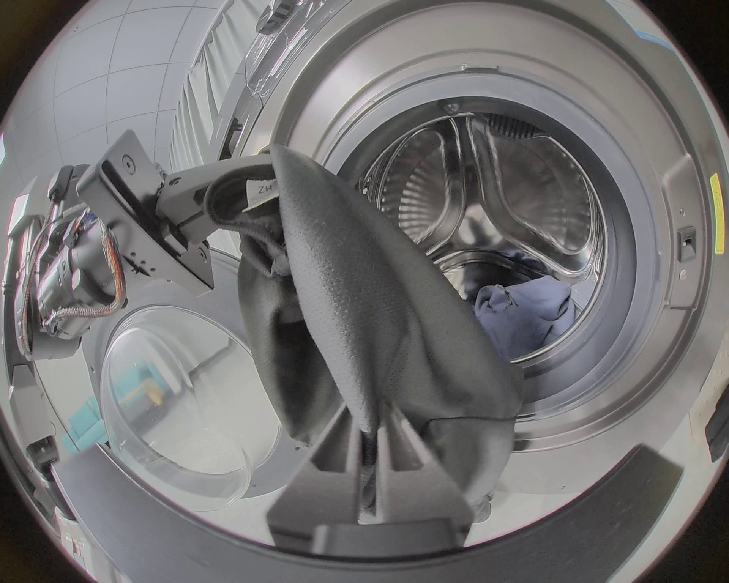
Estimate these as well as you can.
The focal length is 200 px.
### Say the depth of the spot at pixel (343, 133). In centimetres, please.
13.2 centimetres

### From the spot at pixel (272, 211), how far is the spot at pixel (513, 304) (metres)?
0.365 metres

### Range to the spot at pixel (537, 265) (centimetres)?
31.8 centimetres

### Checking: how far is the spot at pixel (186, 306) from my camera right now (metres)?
0.201 metres

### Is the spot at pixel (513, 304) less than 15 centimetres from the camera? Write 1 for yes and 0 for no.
0

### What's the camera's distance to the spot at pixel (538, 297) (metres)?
0.262 metres

